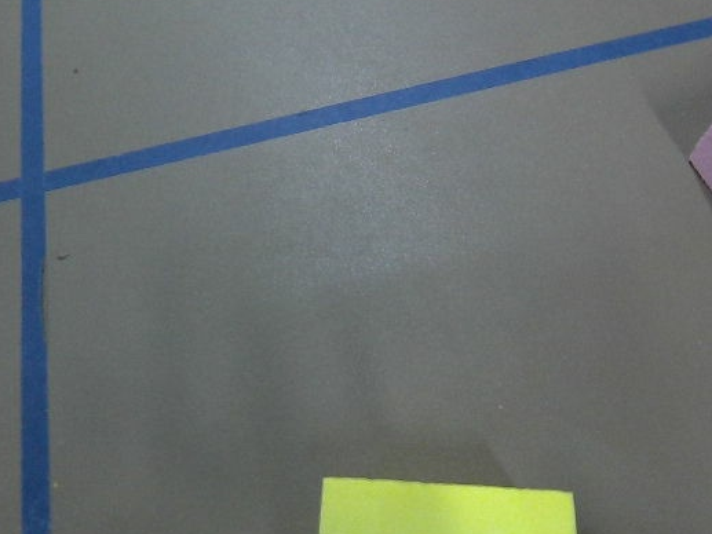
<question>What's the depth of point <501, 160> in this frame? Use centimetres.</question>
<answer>25.8 centimetres</answer>
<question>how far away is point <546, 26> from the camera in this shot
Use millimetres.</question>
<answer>285 millimetres</answer>
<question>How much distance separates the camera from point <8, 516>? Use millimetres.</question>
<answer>215 millimetres</answer>
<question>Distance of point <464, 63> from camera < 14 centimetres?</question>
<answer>No</answer>
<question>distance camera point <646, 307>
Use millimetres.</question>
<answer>230 millimetres</answer>
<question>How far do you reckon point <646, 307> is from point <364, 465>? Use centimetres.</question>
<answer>11.6 centimetres</answer>
